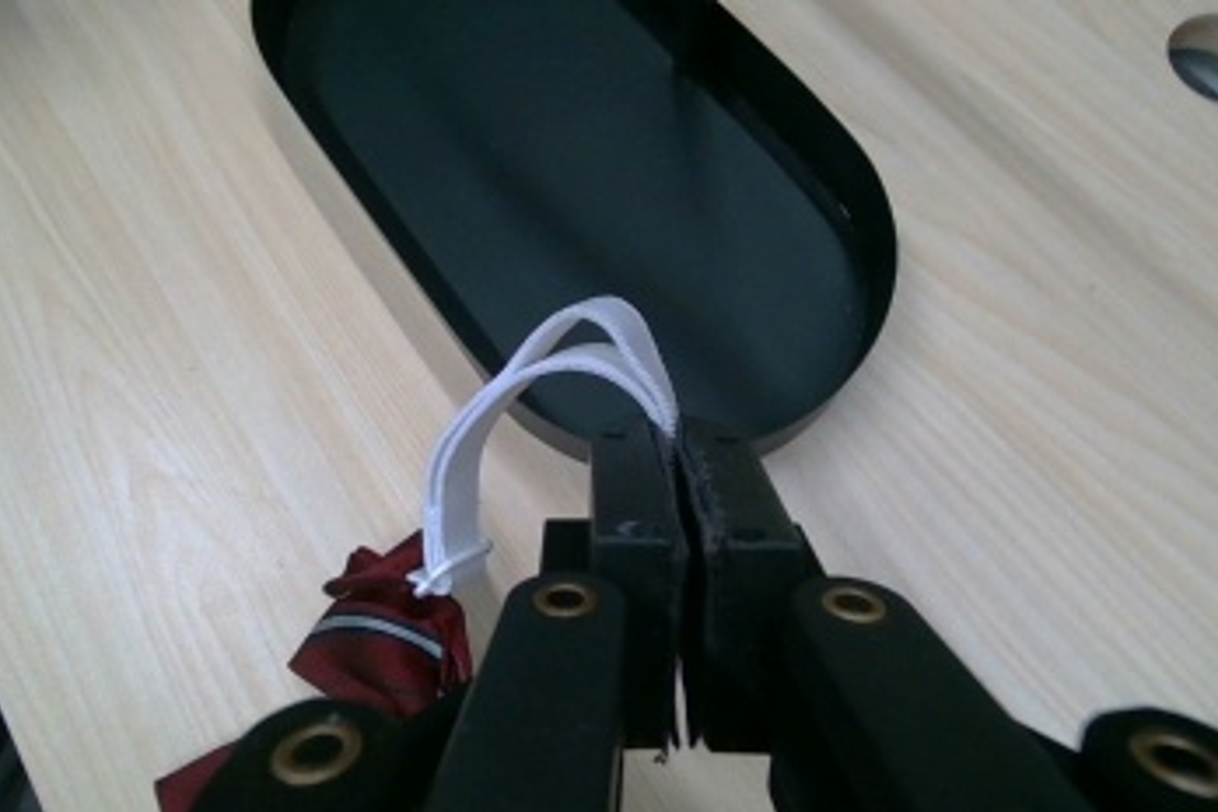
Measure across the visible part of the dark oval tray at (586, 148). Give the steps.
Real size: about 24.2 cm
Opposite edges: (299, 112), (893, 262)
Apparent size = sqrt((893 - 299)^2 + (262 - 112)^2) = 613 px
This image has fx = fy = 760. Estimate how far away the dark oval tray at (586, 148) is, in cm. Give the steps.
Distance from the camera = focal length * real size / apparent size = 760 * 24.2 / 613 = 30.0 cm
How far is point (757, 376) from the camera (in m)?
0.268
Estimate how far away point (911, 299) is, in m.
0.282
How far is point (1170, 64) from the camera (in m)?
0.316
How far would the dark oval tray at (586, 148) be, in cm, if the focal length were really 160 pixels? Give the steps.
Distance from the camera = focal length * real size / apparent size = 160 * 24.2 / 613 = 6.3 cm
